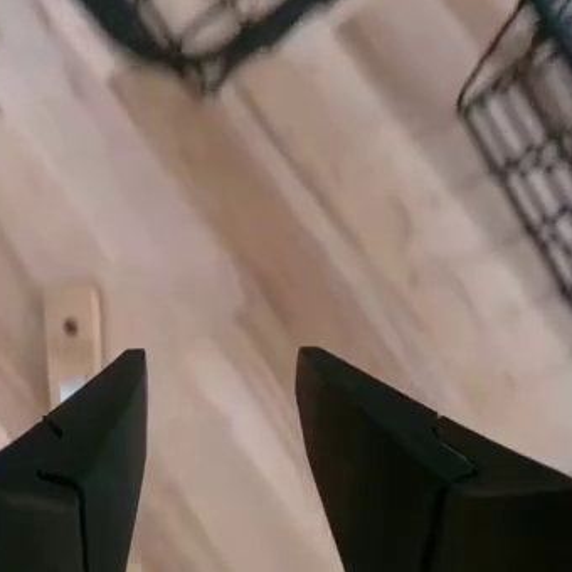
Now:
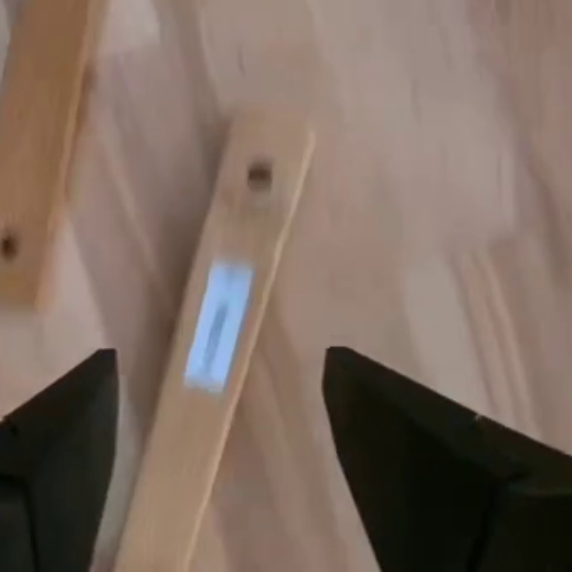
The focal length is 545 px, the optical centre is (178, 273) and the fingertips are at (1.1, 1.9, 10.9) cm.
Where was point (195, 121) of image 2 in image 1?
[24, 299]
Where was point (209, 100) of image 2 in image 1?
[28, 279]
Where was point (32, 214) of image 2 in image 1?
out of view
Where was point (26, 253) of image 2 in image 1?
out of view
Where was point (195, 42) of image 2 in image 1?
[10, 249]
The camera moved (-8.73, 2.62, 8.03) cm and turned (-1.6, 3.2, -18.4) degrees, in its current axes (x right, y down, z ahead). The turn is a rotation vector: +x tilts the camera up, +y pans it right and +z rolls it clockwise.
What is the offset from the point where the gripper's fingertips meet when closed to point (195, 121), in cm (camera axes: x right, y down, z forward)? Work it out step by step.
Same point in image 1: (24, 299)
Lens distortion: small
Without the rotation = (24, 299) rotated by (1.6, -3.2, 18.4) degrees = (-7, 229)
Disparity in x = -7 − 195 = -202 px
Pixels from centre = -7 − 178 = -185 px
Depth = (focal length × move right − pixels from centre × move ahead) ÷ disparity = (545 × (-8.73) − (-185) × 8.03) ÷ (-202) = (-4757.85 − (-1485.55)) ÷ (-202) = -3272.3 ÷ (-202) = 16.2 cm
Right of the camera = (x − centre x) × depth ÷ focal length = (195 − 178) × 16.2 ÷ 545 = 0.5 cm
Down from the camera = (y − centre y) × depth ÷ focal length = (121 − 273) × 16.2 ÷ 545 = -4.5 cm
From the fingertips = (right, down, depth) − fingertips = (0.5, -4.5, 16.2) − (1.1, 1.9, 10.9) = (-0.6, -6.4, 5.3) cm
Would the fingertips close on that exact spot? no
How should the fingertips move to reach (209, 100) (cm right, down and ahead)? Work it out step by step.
Same point in image 1: (28, 279)
Lens distortion: small
Without the rotation = (28, 279) rotated by (1.6, -3.2, 18.4) degrees = (3, 211)
Disparity in x = 3 − 209 = -206 px
Pixels from centre = 3 − 178 = -175 px
Depth = (focal length × move right − pixels from centre × move ahead) ÷ disparity = (545 × (-8.73) − (-175) × 8.03) ÷ (-206) = (-4757.85 − (-1405.25)) ÷ (-206) = -3352.6 ÷ (-206) = 16.3 cm
Right of the camera = (x − centre x) × depth ÷ focal length = (209 − 178) × 16.3 ÷ 545 = 0.9 cm
Down from the camera = (y − centre y) × depth ÷ focal length = (100 − 273) × 16.3 ÷ 545 = -5.2 cm
From the fingertips = (right, down, depth) − fingertips = (0.9, -5.2, 16.3) − (1.1, 1.9, 10.9) = (-0.2, -7.1, 5.4) cm
Would the fingertips close on that exact spot? no
